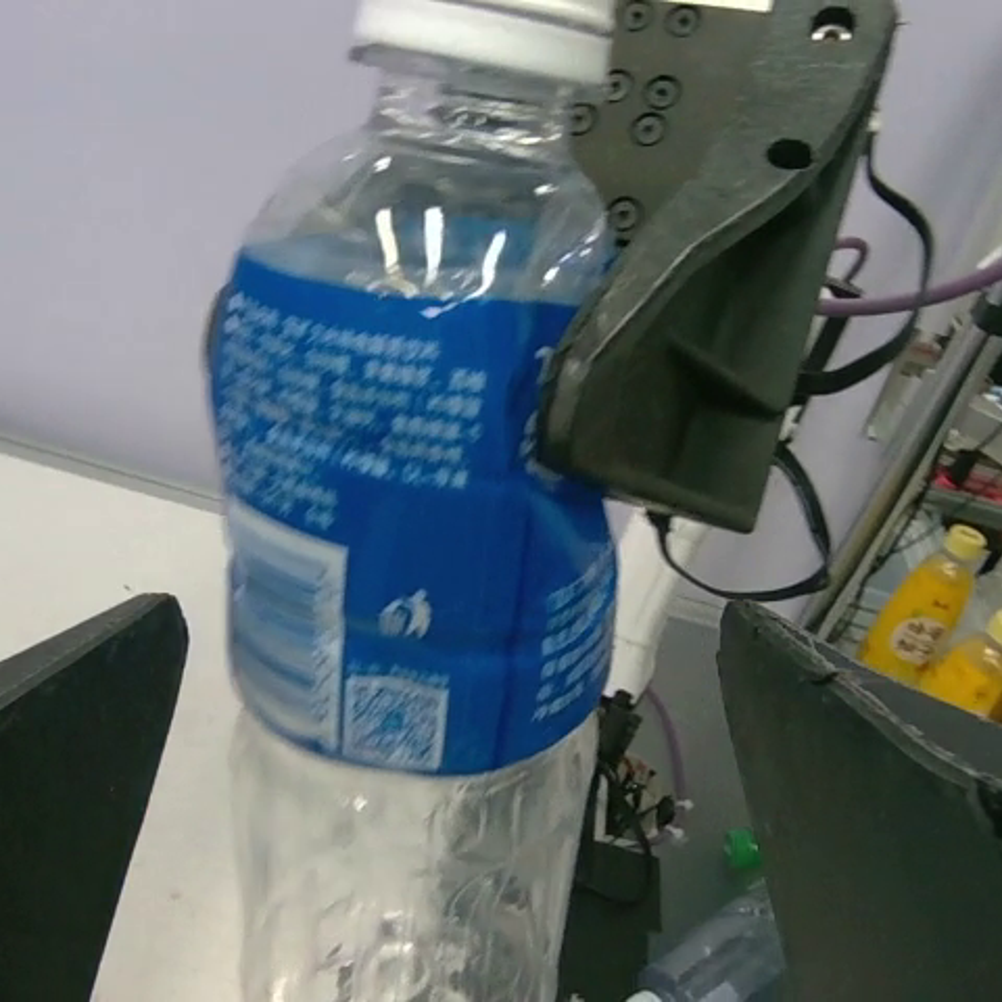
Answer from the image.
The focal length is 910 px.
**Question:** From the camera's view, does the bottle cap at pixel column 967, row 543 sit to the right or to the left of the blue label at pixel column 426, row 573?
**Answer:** right

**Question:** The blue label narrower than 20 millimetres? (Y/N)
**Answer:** N

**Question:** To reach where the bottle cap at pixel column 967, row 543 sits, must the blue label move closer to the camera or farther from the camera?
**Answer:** farther

